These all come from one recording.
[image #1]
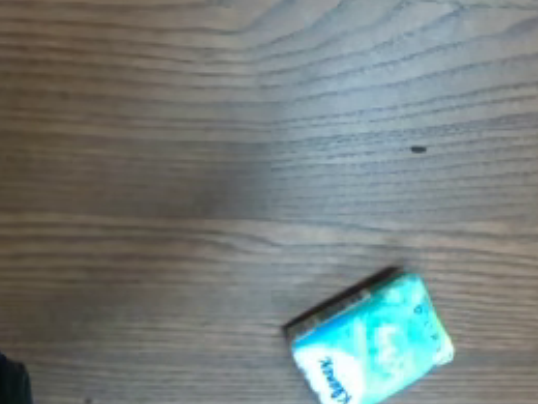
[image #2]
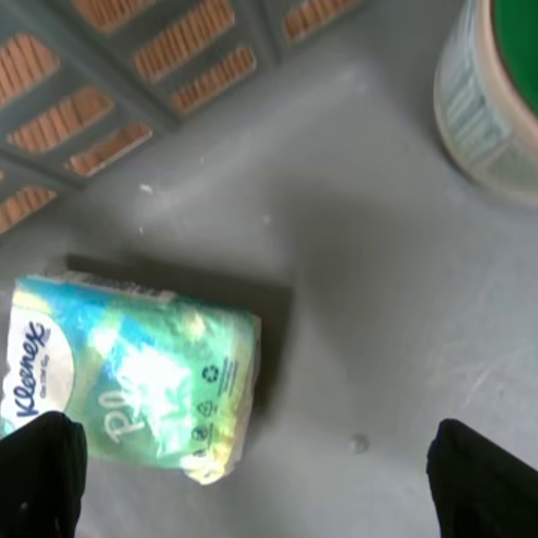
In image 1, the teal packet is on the right.
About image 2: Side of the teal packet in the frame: left.
